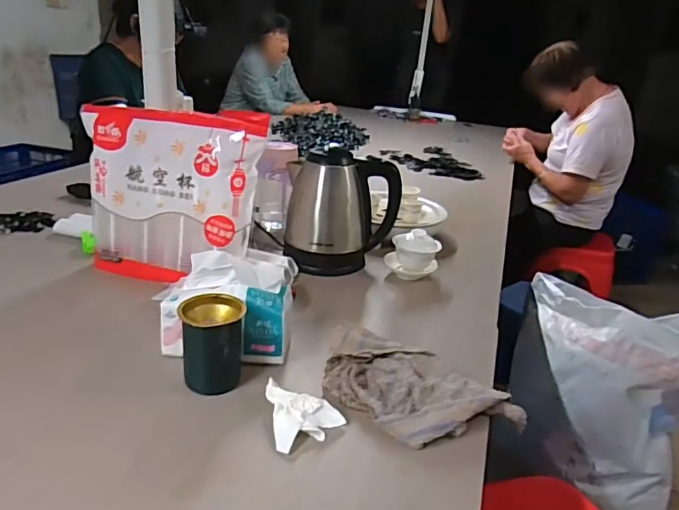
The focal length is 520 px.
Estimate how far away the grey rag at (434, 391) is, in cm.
61.5
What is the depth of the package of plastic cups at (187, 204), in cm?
86.0
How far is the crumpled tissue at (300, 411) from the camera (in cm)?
58.8
